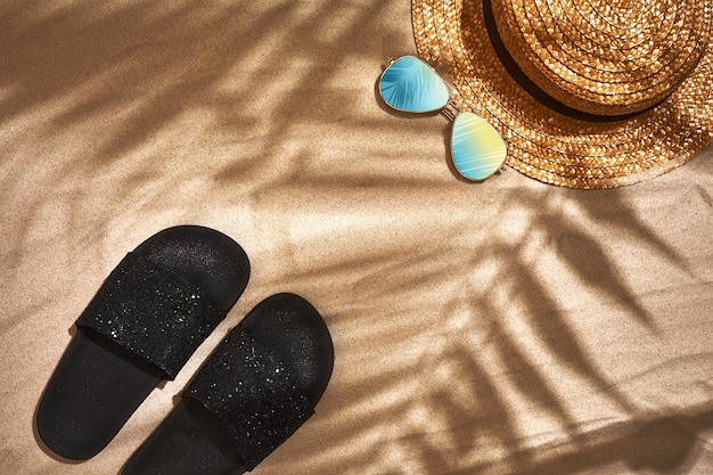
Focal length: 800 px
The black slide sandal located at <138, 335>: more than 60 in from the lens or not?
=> No.
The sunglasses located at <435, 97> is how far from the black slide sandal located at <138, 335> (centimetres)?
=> 35.2 cm.
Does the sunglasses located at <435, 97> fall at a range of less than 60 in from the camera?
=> Yes.
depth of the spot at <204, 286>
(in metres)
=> 0.758 m.
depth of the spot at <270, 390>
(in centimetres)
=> 74.1 cm.
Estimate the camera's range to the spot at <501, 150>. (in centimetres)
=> 74.8 cm.
